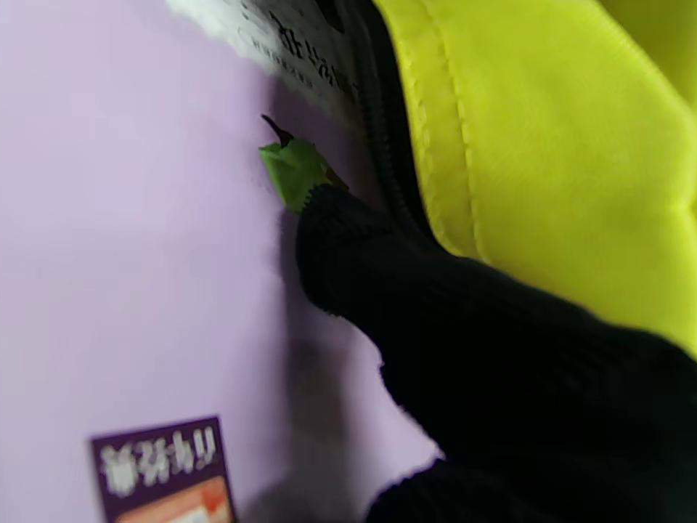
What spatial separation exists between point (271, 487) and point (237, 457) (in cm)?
1.1

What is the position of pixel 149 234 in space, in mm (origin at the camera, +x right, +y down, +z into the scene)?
(-43, -6, 80)

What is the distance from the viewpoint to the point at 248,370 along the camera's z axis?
89mm

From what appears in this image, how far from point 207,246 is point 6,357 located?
4.5 centimetres

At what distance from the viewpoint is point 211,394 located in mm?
81

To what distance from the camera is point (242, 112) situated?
111 millimetres

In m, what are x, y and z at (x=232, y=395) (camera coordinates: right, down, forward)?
(-0.026, 0.030, 0.085)

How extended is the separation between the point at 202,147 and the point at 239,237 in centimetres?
2.5

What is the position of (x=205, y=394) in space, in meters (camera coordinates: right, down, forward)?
(-0.030, 0.028, 0.080)

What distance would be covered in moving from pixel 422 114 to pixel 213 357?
3.16 inches

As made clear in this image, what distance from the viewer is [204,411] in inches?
3.08

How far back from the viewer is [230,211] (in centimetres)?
9.9

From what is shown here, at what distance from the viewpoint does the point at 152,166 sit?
0.085 m

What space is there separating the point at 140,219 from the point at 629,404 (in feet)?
0.286

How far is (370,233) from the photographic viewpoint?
0.096m

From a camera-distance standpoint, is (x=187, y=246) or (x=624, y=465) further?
(x=187, y=246)

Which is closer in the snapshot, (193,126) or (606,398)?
(606,398)

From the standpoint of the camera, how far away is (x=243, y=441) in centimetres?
8.3

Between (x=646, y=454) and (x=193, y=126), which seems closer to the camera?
(x=646, y=454)

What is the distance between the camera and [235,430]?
0.083m

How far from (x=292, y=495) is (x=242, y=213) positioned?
0.225 feet
